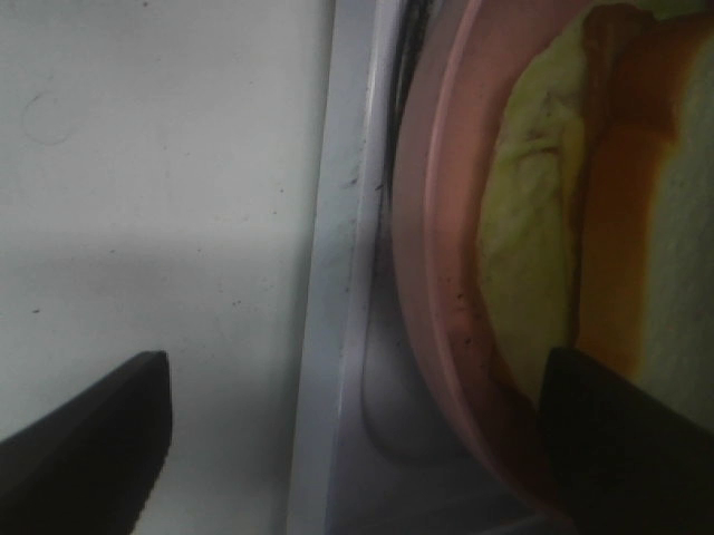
farther from lens, point <166, 348> or point <6, 451>: point <166, 348>
Euclidean distance point <166, 348> to point <618, 495>: 0.150 metres
point <131, 311> depth value: 0.188 metres
distance camera to point <618, 495>: 0.093 metres
camera depth of point <302, 255>: 0.216 metres
distance from camera to point <129, 254>: 0.186 metres
point <269, 495> observed depth: 0.223 metres
point <302, 255> to point <6, 451> straight line: 0.143 metres
